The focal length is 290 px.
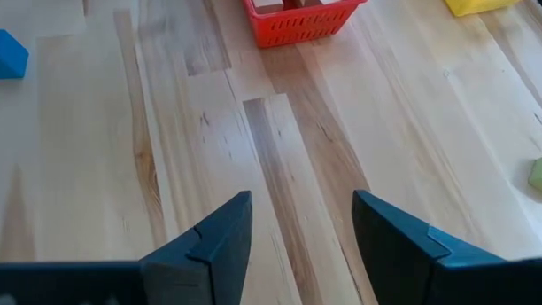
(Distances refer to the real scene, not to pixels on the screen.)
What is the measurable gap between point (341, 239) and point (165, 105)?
198 millimetres

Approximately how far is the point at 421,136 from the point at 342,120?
81 millimetres

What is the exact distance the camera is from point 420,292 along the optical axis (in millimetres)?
63

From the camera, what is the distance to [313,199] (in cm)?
25.0

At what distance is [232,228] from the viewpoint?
77mm

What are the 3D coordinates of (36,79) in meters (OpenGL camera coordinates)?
(-0.217, 0.068, -0.270)

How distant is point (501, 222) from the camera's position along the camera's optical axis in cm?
25.5

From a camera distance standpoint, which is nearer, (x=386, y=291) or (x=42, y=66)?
(x=386, y=291)

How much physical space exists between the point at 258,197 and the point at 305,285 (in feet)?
0.261

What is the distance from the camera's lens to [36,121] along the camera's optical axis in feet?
0.839

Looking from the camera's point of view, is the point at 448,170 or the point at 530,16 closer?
the point at 448,170

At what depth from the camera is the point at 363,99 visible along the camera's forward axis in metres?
0.291

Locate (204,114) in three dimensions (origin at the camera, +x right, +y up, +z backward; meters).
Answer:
(-0.062, 0.035, -0.271)

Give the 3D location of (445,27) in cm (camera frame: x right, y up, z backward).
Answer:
(20.9, 15.0, -33.6)

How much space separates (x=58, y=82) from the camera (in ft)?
0.888

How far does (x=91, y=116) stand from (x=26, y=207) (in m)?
0.087

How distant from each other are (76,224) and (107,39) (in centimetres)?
18.3

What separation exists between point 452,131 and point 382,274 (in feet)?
0.858

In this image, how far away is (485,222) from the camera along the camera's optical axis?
254mm

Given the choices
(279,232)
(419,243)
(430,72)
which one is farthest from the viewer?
(430,72)

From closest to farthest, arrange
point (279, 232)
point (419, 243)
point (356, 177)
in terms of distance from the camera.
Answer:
point (419, 243) < point (279, 232) < point (356, 177)

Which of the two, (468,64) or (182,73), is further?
(468,64)

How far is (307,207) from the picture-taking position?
0.811 feet
